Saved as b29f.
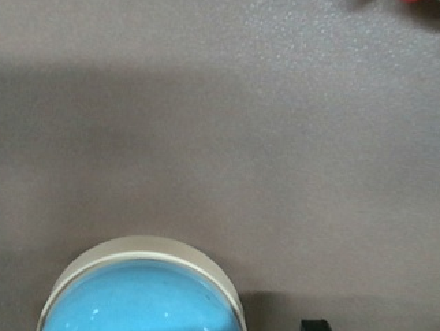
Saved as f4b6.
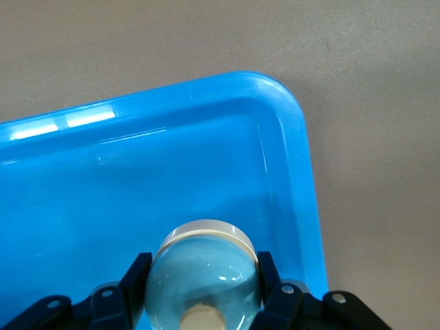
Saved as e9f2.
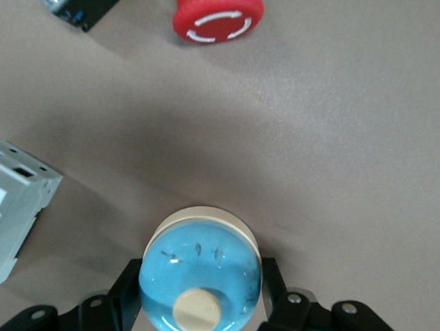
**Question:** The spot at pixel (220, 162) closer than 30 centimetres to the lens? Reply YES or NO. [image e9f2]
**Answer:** YES

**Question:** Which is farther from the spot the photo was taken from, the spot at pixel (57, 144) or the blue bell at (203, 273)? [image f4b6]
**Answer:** The spot at pixel (57, 144)

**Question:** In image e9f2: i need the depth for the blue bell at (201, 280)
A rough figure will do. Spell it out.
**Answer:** Twelve centimetres

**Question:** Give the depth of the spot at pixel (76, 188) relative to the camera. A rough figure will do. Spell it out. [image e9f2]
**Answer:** Fifteen centimetres

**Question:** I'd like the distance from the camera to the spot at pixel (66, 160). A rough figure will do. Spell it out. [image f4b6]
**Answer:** Nineteen centimetres

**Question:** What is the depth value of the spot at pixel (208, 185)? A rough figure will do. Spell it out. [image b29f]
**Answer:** Sixteen centimetres

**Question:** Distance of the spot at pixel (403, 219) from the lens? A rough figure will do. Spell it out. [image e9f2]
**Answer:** Fifteen centimetres

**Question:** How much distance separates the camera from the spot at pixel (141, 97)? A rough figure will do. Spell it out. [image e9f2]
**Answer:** Fourteen centimetres

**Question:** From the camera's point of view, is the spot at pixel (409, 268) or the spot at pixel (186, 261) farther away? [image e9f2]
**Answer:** The spot at pixel (409, 268)

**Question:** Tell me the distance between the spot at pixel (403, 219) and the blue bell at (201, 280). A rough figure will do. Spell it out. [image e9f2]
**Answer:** Eleven centimetres

